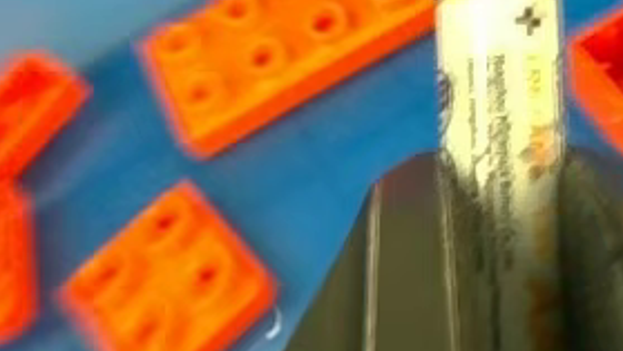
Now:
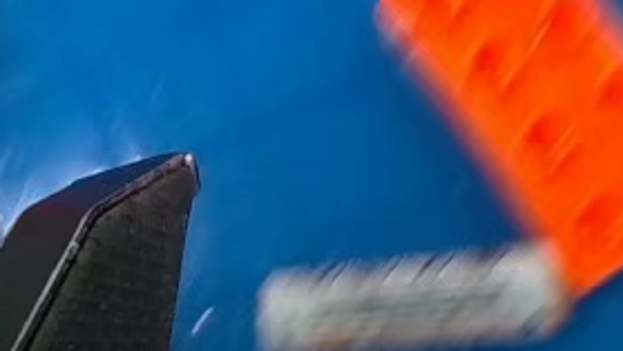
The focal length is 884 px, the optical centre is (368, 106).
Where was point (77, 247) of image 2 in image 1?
on the gripper
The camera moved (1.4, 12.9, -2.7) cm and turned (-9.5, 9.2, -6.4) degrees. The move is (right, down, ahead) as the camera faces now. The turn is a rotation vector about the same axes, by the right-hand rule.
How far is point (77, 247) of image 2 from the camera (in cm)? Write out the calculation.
Match in image 1: it moves with the camera, so can't triangulate
Depth by eye ≈ 7.4 cm
